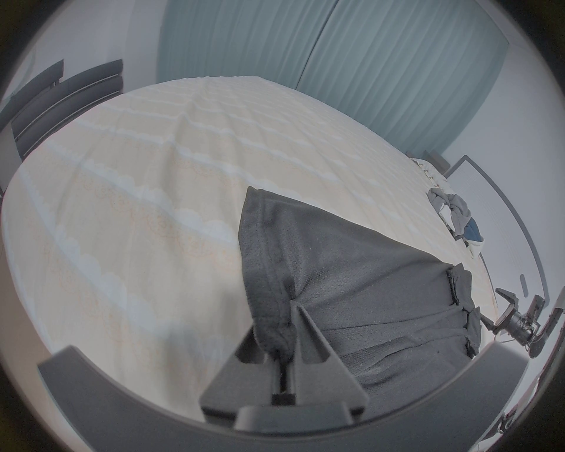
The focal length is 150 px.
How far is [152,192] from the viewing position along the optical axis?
0.357 feet

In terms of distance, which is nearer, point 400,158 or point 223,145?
point 223,145

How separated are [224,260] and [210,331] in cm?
4.8

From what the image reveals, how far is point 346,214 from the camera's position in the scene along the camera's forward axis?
7.21 inches

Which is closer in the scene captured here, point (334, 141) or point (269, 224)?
point (269, 224)

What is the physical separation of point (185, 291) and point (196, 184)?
0.319ft

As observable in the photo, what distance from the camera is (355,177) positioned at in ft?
0.841

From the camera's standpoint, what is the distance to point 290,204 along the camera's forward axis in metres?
0.159

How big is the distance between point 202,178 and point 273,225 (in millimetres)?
85

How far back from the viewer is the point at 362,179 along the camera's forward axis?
0.875 ft

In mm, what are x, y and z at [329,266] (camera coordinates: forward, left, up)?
(135, -44, -37)

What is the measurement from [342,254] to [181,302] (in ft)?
0.472

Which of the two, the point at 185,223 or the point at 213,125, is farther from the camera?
the point at 213,125

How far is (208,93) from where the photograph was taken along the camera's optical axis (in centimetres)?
30.0

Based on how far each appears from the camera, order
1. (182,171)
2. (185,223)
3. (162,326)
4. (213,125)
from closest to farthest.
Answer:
(162,326) < (185,223) < (182,171) < (213,125)

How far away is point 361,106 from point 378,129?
0.287 m

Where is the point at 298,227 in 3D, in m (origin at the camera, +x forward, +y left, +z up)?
(0.146, -0.016, -0.001)

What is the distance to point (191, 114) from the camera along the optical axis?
0.663 feet

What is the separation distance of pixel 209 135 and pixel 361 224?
23.7cm

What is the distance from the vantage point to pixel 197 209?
119mm

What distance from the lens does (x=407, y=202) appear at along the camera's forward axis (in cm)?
31.1

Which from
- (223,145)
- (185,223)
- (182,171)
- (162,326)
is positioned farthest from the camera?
(223,145)

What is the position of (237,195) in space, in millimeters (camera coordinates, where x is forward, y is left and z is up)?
(142, 43, 30)
